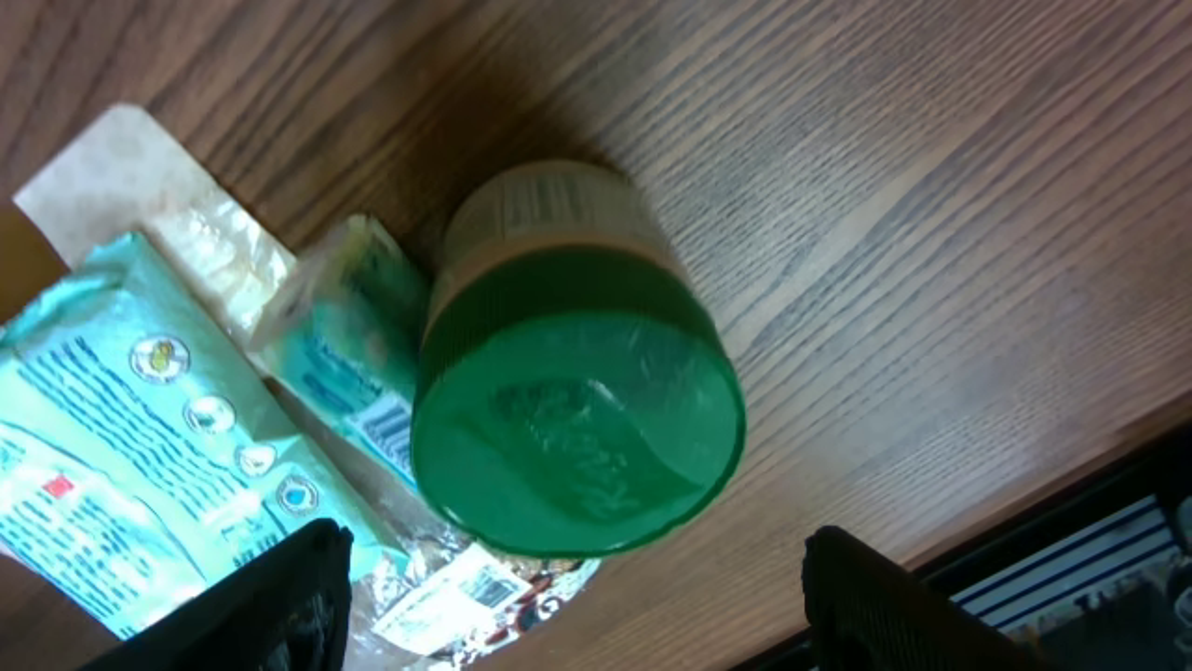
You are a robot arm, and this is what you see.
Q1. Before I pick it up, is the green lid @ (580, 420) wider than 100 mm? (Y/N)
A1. N.

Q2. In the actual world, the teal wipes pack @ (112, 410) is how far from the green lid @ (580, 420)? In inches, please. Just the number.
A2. 5.0

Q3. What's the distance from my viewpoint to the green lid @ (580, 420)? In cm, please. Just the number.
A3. 11.4

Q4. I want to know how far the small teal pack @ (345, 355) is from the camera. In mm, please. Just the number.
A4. 135

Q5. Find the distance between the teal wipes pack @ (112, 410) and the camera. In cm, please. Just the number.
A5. 15.4

